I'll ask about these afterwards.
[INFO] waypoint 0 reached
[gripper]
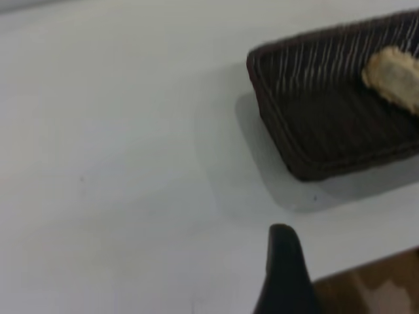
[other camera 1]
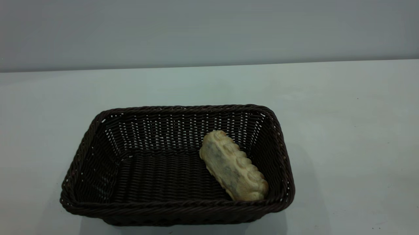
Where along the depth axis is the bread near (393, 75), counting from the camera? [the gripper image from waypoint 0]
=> 526 millimetres
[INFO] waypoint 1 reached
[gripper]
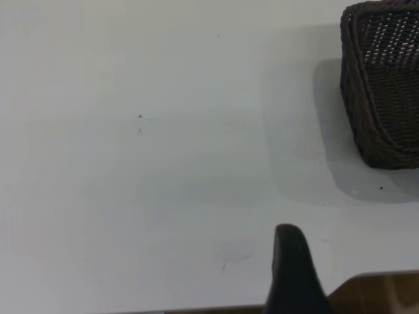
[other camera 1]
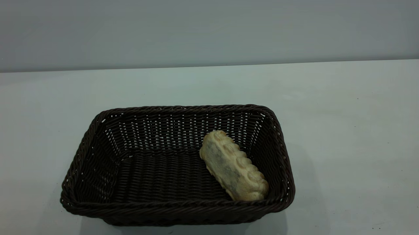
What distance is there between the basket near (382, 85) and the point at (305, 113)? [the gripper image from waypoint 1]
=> 100 millimetres
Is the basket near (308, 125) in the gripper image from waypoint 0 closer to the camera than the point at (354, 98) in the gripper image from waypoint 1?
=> nope
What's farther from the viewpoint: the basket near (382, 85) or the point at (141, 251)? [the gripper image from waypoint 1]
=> the basket near (382, 85)
